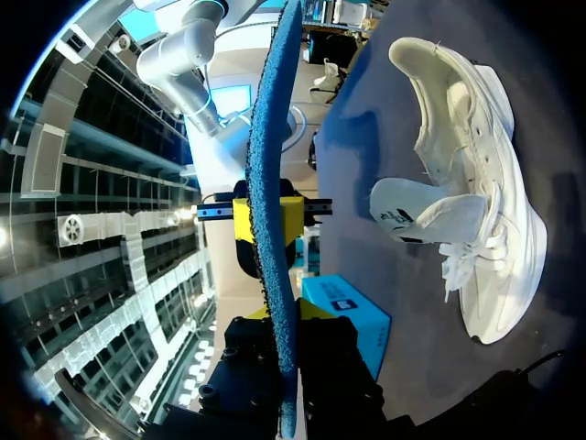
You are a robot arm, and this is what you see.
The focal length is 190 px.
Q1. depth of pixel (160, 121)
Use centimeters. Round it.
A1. 403 cm

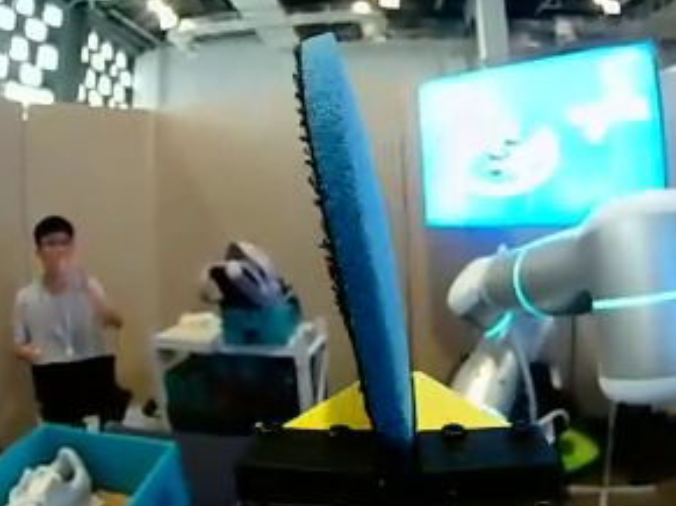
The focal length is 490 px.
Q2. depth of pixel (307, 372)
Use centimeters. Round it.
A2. 213 cm

